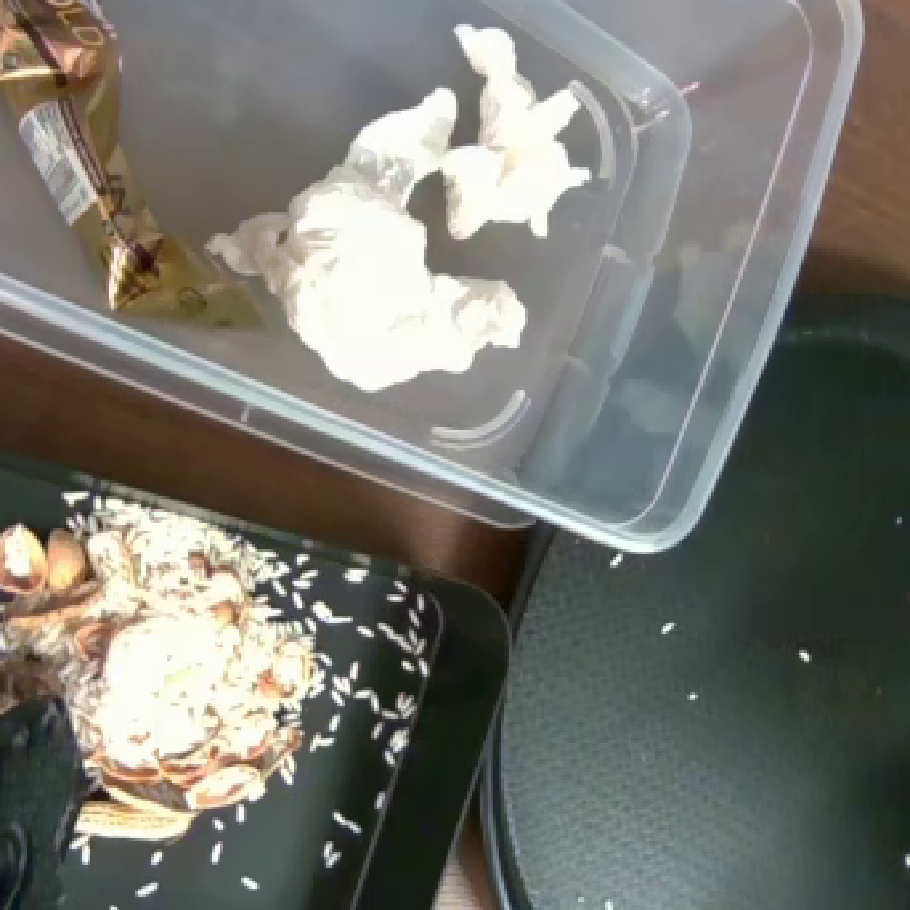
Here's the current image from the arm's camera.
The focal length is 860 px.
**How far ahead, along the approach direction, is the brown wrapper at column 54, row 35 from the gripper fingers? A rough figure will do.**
Still 19cm.

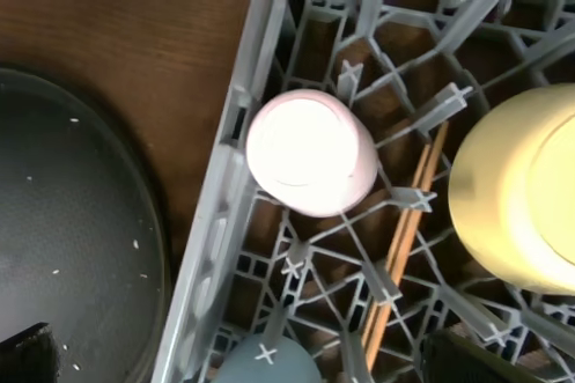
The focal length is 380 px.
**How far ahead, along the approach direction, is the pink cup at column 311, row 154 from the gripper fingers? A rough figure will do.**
Still 11cm.

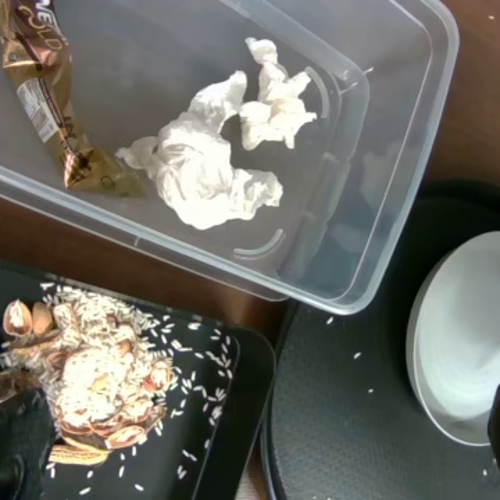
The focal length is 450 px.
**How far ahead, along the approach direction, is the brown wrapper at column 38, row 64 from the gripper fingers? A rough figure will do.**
Still 18cm.

